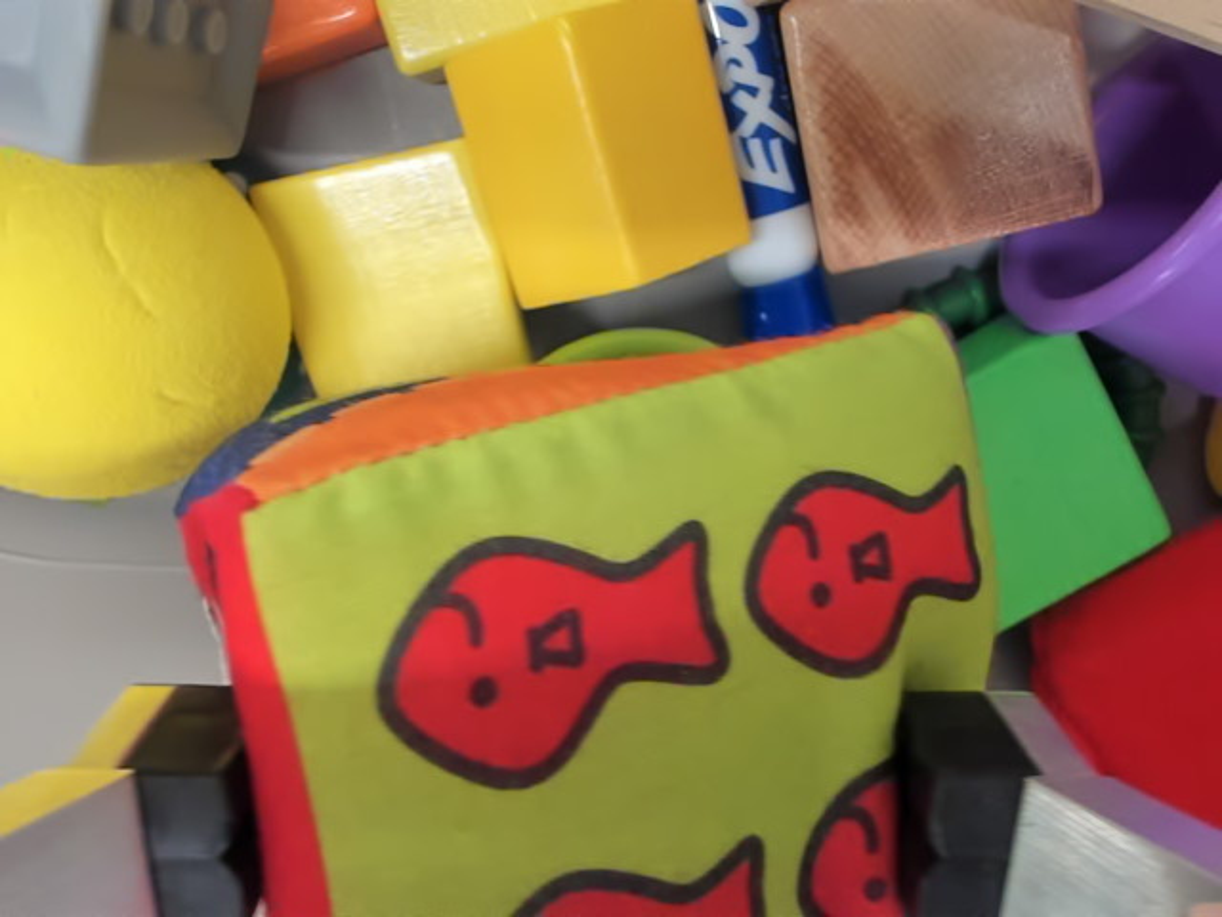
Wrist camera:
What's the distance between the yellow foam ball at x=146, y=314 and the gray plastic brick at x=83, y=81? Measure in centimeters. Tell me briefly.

They're about 3.7 cm apart.

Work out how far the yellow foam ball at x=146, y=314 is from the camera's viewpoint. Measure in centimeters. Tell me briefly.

It's roughly 13.8 cm from the lens.

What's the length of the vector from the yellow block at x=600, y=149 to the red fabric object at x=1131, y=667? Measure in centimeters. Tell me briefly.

About 12.5 cm.

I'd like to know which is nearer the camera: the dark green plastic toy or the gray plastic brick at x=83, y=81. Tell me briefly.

Looks like the gray plastic brick.

